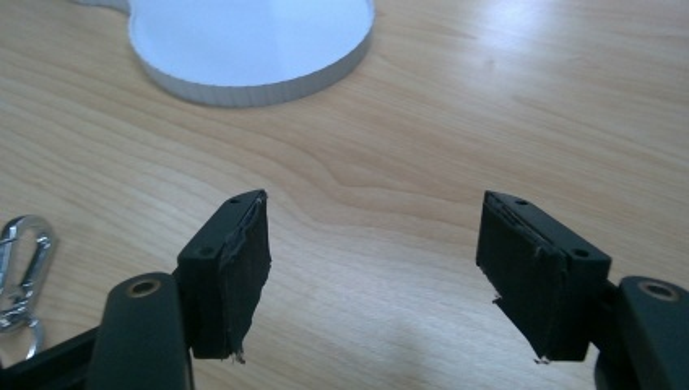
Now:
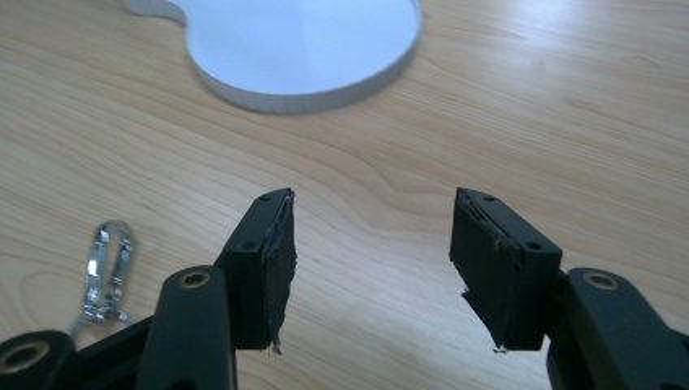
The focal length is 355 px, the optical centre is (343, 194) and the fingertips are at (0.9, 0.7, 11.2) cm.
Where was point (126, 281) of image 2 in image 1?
[41, 282]
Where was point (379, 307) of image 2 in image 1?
[318, 305]
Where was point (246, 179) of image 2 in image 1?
[186, 173]
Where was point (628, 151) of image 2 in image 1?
[570, 147]
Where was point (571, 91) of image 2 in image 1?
[519, 89]
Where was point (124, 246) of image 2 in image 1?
[41, 244]
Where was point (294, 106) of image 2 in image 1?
[241, 99]
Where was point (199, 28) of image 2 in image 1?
[144, 17]
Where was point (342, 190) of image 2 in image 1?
[286, 185]
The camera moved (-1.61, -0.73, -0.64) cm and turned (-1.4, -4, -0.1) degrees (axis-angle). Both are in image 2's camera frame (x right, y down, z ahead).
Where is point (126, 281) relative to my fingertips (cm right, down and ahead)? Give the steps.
Match in image 1: (41, 282)
Lens distortion: small
Without the rotation = (41, 282) rotated by (1.4, 4, 0.1) degrees = (83, 268)
Shift in x = 83 - 126 = -43 px
Pixels from centre = 83 - 343 = -260 px
Depth = (focal length * move right - pixels from centre * move ahead) / shift = (355 * (-1.61) - (-260) * (-0.64)) / (-43) = (-571.55 - 166.4) / (-43) = -737.95 / (-43) = 17.2 cm
Right of the camera = (x - centre x) * depth / focal length = (126 - 343) * 17.2 / 355 = -10.5 cm
Down from the camera = (y - centre y) * depth / focal length = (281 - 194) * 17.2 / 355 = 4.2 cm
From the fingertips = (right, down, depth) - fingertips = (-10.5, 4.2, 17.2) - (0.9, 0.7, 11.2) = (-11.4, 3.5, 6.0) cm
Between the fingers? no
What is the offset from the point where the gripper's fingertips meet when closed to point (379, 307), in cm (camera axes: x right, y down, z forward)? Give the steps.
Match in image 1: (318, 305)
Lens distortion: small
Without the rotation = (318, 305) rotated by (1.4, 4, 0.1) degrees = (343, 295)
Shift in x = 343 - 379 = -36 px
Pixels from centre = 343 - 343 = 0 px
Depth = (focal length * move right - pixels from centre * move ahead) / shift = (355 * (-1.61) - 0 * (-0.64)) / (-36) = (-571.55 - 0) / (-36) = -571.55 / (-36) = 15.9 cm
Right of the camera = (x - centre x) * depth / focal length = (379 - 343) * 15.9 / 355 = 1.6 cm
Down from the camera = (y - centre y) * depth / focal length = (307 - 194) * 15.9 / 355 = 5.1 cm
From the fingertips = (right, down, depth) - fingertips = (1.6, 5.1, 15.9) - (0.9, 0.7, 11.2) = (0.7, 4.4, 4.7) cm
Between the fingers? no
